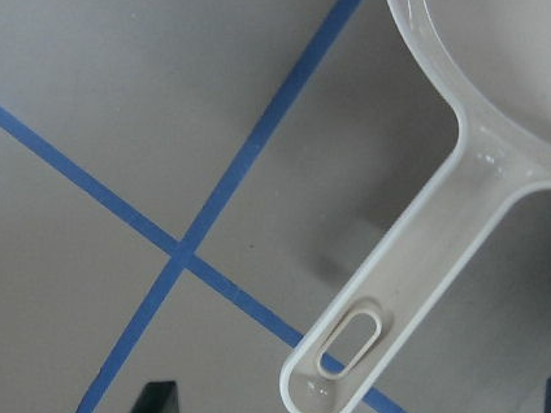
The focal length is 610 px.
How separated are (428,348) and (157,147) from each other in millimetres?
177

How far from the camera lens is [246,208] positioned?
1.058 ft

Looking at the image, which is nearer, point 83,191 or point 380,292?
point 380,292

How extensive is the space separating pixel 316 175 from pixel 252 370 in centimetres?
11.4

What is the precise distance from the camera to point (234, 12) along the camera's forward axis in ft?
1.022

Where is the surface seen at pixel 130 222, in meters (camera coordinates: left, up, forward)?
(0.080, -0.009, 0.342)

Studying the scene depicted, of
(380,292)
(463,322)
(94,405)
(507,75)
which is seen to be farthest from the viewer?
(94,405)

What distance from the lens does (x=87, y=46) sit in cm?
33.5

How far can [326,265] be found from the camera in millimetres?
314

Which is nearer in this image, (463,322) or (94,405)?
(463,322)

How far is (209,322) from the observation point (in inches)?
13.25

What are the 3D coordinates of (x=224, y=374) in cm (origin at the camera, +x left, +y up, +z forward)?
(2.9, -9.4, 33.8)

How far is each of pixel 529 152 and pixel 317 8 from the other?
0.122 metres

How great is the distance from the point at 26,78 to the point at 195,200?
117mm

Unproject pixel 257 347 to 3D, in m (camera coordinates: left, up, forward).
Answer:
(0.010, -0.077, 0.331)

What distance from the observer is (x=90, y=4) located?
332mm

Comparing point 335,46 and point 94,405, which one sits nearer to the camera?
point 335,46

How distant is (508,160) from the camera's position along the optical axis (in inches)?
9.51

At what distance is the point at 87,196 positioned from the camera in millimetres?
348

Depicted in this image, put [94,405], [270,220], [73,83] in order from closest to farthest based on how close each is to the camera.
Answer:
[270,220]
[73,83]
[94,405]

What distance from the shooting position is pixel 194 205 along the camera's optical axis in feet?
1.084

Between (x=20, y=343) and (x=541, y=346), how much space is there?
29.6 cm

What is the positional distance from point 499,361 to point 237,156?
17.0 centimetres
